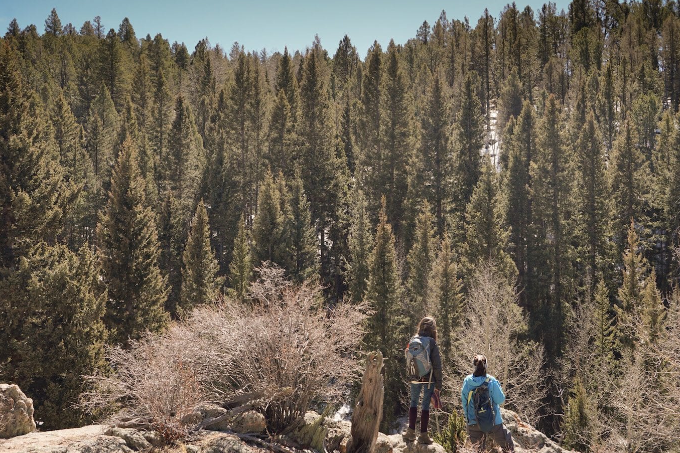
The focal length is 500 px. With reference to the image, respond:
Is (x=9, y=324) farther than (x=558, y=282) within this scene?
No

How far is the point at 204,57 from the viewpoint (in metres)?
78.7

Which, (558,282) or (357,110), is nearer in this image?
(558,282)

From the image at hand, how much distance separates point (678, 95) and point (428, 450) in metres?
74.6

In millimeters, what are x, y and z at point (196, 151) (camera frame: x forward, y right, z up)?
(43618, -12405, 6494)

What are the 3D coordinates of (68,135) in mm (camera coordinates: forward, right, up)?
(40989, -21873, 7348)

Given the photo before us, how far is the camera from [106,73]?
5685 cm

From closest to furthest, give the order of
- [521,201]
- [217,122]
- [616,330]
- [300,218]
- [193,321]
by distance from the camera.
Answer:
[193,321] → [616,330] → [300,218] → [521,201] → [217,122]

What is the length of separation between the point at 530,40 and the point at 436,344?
237 feet

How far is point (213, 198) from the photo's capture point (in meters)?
39.9

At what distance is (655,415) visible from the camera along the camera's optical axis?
1226 centimetres

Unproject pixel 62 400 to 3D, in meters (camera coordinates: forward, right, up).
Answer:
(16.36, -8.81, -5.53)

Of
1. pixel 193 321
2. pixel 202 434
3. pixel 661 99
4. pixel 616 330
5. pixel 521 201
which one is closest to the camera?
pixel 202 434

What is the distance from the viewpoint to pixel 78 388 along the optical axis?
16.6 metres

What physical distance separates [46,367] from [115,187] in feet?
27.2

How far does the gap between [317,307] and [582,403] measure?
490 inches

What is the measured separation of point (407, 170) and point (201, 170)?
17269 millimetres

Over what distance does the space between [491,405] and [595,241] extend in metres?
31.7

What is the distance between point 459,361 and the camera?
2193 cm

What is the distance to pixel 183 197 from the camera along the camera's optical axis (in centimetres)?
4068

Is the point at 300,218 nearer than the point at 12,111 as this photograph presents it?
No

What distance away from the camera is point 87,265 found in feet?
60.6

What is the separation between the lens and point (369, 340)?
24.9m
